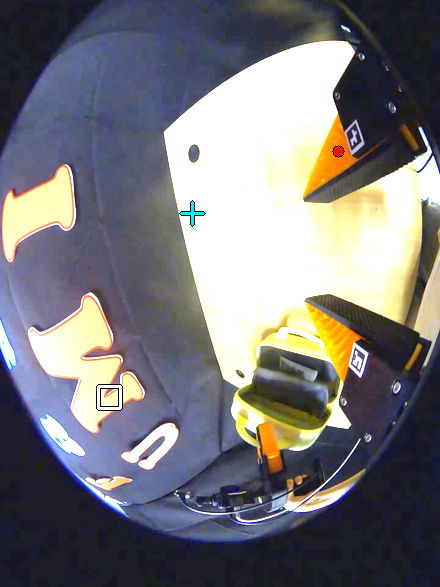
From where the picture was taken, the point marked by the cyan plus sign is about 544 millimeters away.
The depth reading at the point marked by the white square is 401 millimeters.
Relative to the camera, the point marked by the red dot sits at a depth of 69 millimeters.
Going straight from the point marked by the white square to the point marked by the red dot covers 652 millimeters.
